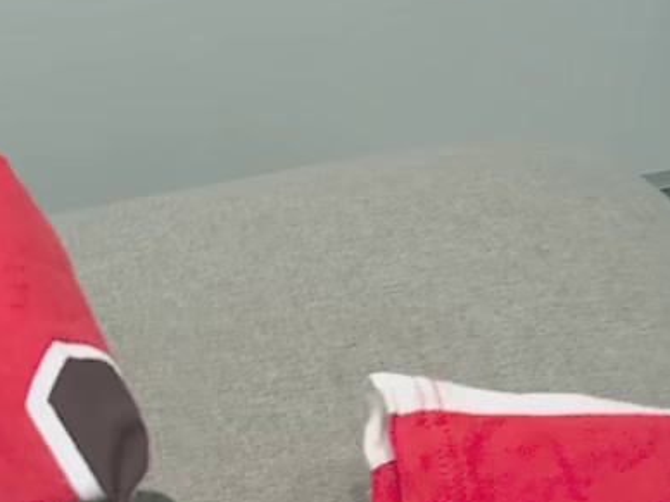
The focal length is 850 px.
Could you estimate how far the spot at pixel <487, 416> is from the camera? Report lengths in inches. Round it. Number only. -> 9
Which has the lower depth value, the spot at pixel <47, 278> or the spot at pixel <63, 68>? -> spot at pixel <47, 278>
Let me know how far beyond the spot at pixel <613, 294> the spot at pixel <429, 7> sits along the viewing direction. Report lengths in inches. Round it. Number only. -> 15
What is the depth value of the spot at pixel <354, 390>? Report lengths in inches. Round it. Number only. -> 12
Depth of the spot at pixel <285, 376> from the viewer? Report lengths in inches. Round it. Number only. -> 12
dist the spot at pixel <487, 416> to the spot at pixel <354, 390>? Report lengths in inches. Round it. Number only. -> 3
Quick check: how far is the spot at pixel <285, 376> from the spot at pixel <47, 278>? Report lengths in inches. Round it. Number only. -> 8
